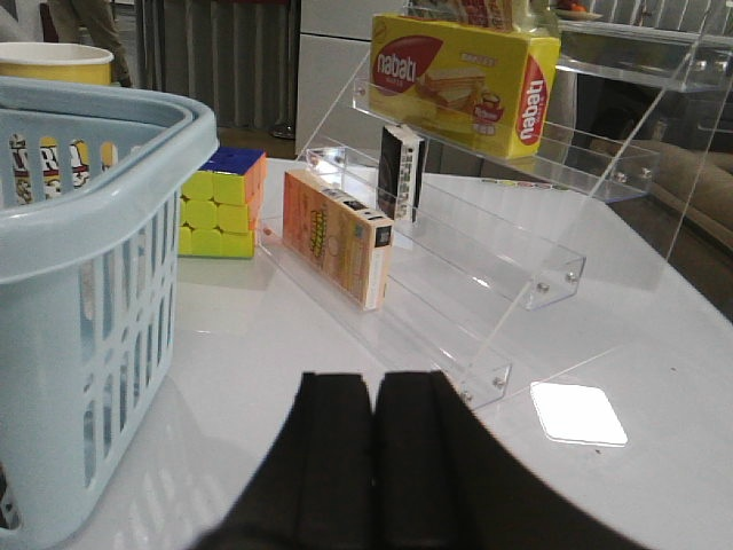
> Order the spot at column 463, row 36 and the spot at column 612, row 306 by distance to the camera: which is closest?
the spot at column 463, row 36
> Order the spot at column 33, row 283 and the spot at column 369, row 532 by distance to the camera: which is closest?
the spot at column 369, row 532
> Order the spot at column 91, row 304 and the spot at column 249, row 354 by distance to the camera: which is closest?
the spot at column 91, row 304
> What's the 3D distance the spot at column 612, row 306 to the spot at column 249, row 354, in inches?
approximately 14.1 inches
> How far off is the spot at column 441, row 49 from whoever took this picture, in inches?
approximately 18.9 inches
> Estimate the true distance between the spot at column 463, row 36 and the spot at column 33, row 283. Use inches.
approximately 14.9 inches
